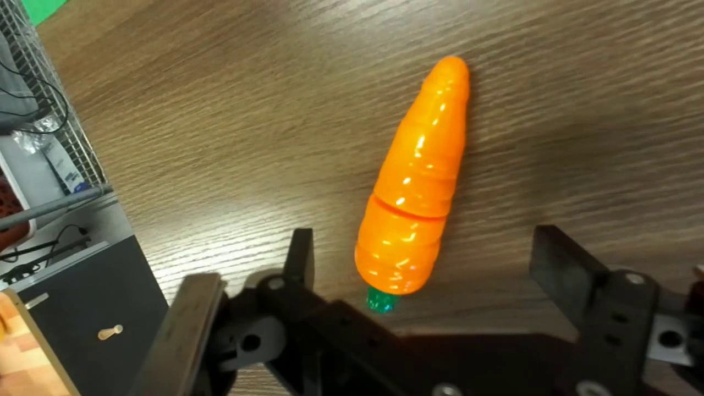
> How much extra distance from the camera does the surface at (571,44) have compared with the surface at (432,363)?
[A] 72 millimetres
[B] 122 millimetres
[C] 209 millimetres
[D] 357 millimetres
A
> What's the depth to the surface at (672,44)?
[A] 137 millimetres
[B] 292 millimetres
A
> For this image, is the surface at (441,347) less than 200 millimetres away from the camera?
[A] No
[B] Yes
B
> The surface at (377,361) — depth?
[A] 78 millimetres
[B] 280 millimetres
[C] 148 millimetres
A
